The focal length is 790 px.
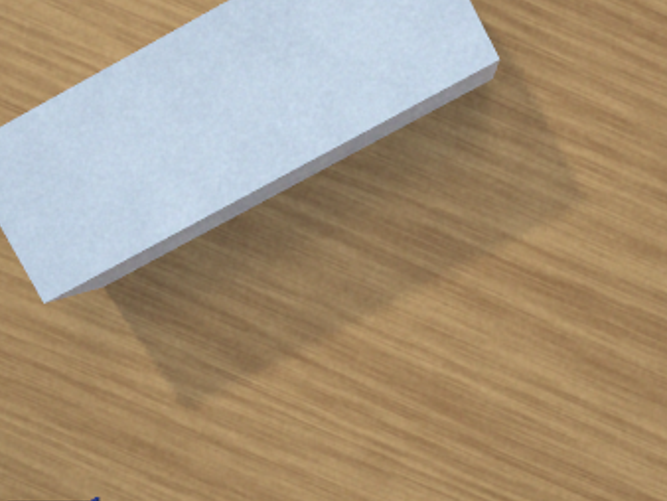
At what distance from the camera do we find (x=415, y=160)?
25.9 cm

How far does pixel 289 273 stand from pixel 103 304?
0.210ft

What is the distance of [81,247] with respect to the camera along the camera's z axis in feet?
0.777

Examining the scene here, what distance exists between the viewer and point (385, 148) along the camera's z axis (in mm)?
260

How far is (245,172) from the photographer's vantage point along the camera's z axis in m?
0.228

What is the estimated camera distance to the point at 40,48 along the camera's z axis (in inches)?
10.80

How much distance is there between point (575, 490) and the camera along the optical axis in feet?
0.850

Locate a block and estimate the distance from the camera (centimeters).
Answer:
(233, 107), 22.7 centimeters

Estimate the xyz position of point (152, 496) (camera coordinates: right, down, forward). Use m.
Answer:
(-0.061, 0.084, 0.281)

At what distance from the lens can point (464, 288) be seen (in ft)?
0.851

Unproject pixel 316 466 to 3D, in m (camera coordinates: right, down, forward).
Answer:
(-0.005, 0.074, 0.272)

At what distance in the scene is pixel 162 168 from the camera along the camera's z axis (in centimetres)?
23.1
